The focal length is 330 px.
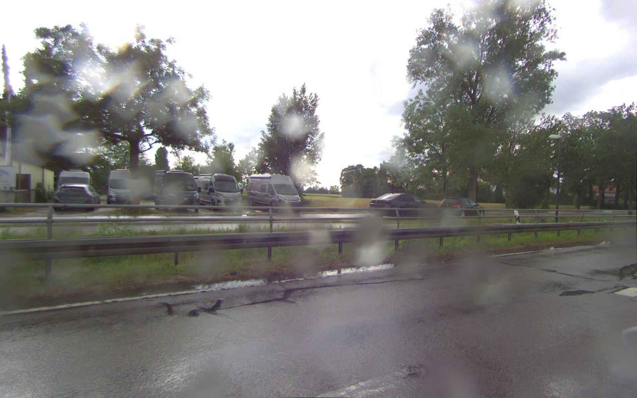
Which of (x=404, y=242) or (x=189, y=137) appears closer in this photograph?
(x=404, y=242)

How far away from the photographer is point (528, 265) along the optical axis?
25.7 feet

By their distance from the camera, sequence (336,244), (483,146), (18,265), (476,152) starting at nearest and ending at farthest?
(18,265)
(336,244)
(476,152)
(483,146)

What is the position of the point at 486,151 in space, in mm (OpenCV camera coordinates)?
(16544, -4778, 32587)

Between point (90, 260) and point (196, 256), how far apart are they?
2.11 metres

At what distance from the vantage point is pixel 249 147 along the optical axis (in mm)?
45287

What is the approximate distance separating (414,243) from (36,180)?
94.3ft

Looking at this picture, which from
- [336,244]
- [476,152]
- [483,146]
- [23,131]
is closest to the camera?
[336,244]

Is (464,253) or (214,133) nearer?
(464,253)

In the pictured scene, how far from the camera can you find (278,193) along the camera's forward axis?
2286cm

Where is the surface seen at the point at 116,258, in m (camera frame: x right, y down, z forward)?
(-4.31, 1.17, 6.90)

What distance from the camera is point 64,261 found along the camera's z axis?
245 inches

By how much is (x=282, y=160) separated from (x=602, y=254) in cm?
2973

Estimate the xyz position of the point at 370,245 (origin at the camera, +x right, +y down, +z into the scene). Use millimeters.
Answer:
(1582, 1368, 10520)

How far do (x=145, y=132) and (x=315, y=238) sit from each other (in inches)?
571

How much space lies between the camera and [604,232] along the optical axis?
16.0m

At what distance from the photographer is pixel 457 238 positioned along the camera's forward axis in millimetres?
11797

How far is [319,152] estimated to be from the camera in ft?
127

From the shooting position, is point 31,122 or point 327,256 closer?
point 327,256

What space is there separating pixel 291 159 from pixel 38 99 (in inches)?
851

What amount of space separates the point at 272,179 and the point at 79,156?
34.4 metres

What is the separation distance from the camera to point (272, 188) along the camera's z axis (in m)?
23.2

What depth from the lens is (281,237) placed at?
7.30 m
